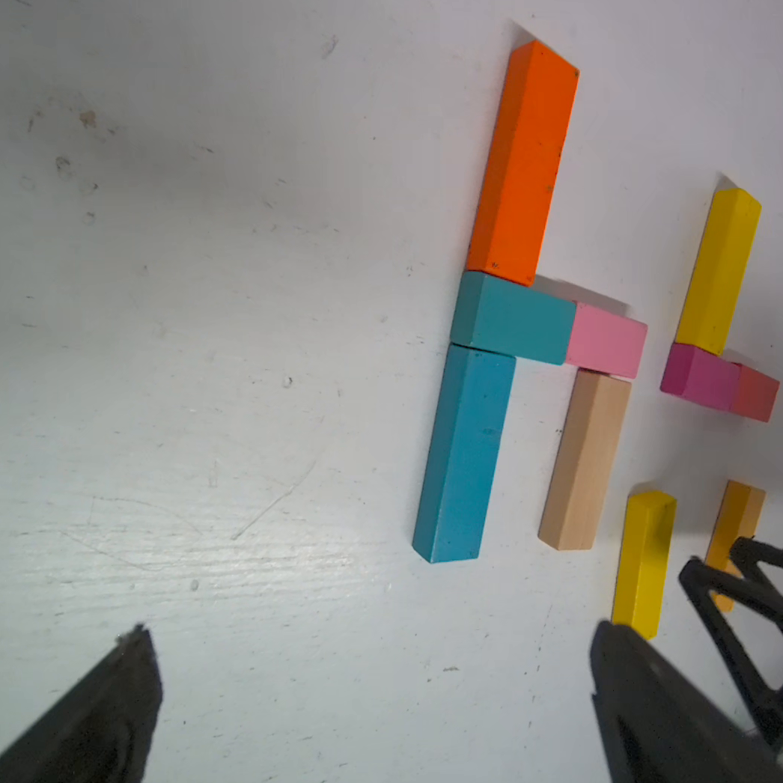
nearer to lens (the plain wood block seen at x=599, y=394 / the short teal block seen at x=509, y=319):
The short teal block
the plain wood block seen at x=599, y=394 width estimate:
0.03 m
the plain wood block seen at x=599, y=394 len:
0.09 m
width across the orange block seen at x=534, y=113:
0.03 m
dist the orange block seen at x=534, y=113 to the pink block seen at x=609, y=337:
0.11 m
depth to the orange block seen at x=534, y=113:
0.21 m
